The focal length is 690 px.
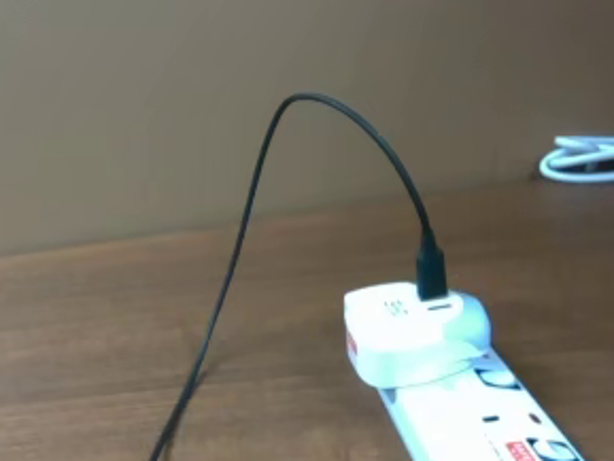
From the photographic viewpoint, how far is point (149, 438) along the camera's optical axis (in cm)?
37.3

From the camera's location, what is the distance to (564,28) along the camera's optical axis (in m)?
0.612

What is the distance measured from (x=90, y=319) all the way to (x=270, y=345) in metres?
0.142

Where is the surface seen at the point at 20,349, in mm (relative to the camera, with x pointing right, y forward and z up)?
(-203, 461, -85)

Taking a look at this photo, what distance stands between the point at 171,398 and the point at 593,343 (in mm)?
245

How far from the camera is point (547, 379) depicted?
405mm

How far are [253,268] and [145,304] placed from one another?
0.300 ft

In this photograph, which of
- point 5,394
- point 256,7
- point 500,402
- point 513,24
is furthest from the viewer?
point 513,24

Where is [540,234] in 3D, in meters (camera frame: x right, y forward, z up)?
(0.170, 0.559, -0.004)

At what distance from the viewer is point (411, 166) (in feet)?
2.103

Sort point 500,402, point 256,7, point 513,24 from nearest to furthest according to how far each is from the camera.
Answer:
point 500,402 < point 256,7 < point 513,24

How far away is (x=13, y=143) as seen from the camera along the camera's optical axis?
1.855 ft

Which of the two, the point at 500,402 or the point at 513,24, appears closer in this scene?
the point at 500,402

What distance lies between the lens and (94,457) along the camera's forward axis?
14.16 inches

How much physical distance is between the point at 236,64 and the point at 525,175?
27.7cm

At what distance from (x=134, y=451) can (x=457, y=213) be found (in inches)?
13.65

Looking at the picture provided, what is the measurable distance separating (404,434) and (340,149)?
315 millimetres

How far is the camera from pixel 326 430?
1.226 feet

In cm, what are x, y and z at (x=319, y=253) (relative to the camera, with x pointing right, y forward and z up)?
(0.7, 55.9, -1.9)

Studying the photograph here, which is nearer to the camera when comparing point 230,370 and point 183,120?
point 230,370

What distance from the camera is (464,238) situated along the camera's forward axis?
56.2 centimetres

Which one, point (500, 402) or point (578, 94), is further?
point (578, 94)

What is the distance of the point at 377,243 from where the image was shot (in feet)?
1.858
